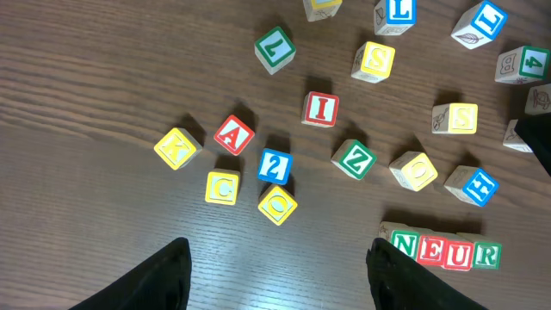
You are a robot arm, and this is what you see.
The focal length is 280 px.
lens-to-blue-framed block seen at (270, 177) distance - 0.273 m.
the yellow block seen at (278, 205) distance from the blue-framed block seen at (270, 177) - 0.028 m.
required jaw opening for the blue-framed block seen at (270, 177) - 0.029 m.
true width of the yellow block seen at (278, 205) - 0.031 m.
